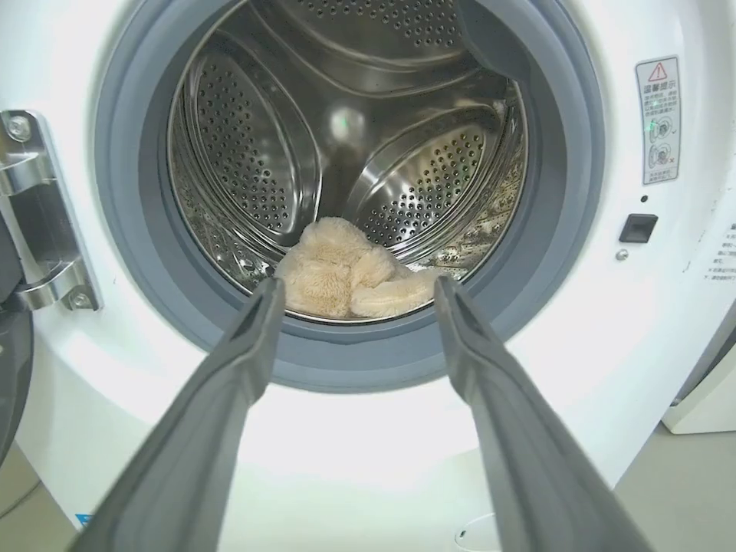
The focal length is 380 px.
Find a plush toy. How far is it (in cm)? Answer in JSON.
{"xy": [347, 280], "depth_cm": 42.7}
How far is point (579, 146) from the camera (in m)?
0.237
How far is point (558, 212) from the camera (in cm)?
26.6
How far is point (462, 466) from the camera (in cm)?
36.9
